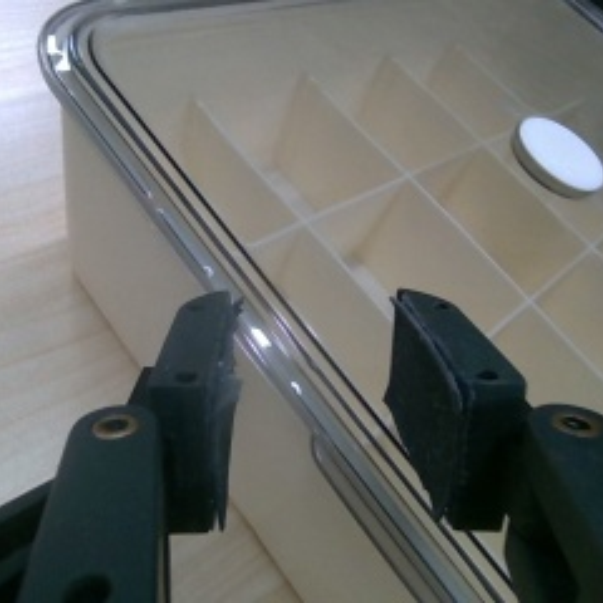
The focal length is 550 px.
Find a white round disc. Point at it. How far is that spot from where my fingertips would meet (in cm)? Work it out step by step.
Where the fingertips would meet: pixel (308, 338), depth ~ 11.4 cm
White round disc: pixel (556, 154), depth ~ 18.8 cm
Ahead = object depth - fingertip depth = 18.8 - 11.4 = 7.4 cm
Right of the fingertips ~ 9.3 cm
Down from the fingertips ~ -5.9 cm
Distance = sqrt(ahead**2 + right**2 + down**2) = sqrt(7.4**2 + 9.3**2 + (-5.9)**2) = 13.3 cm
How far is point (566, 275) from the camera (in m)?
0.23
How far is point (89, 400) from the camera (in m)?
0.17
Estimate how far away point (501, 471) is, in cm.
7.5
